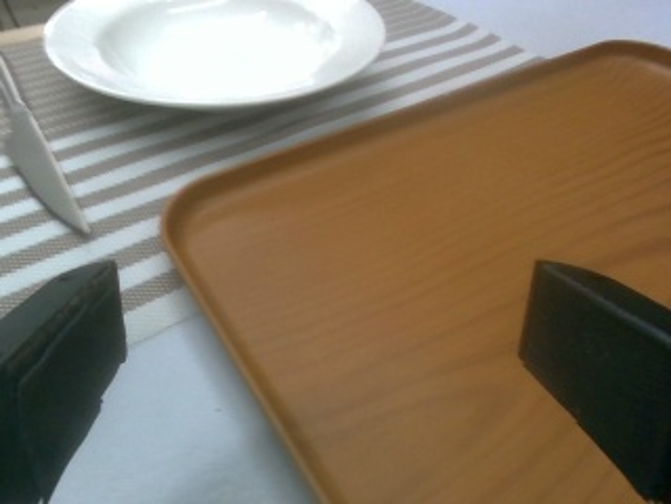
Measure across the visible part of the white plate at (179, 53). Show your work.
Real span ≈ 18.7 cm
Edge pixels: (49, 54), (376, 54)
Span in the image = 376 − 49 = 327 px
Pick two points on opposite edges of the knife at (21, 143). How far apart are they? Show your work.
Real span ≈ 2.0 cm
Edge pixels: (8, 151), (41, 133)
Span in the image = √((41 − 8)² + (151 − 133)²) = 38 px
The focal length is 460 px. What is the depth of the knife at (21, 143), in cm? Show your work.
Distance = focal length × real span / span in the image = 460 × 2.0 / 38 = 24.2 cm
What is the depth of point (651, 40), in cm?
37.3
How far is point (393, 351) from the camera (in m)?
0.167
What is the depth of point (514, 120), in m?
0.274
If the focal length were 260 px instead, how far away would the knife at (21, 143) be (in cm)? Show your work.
Distance = focal length × real span / span in the image = 260 × 2.0 / 38 = 13.7 cm
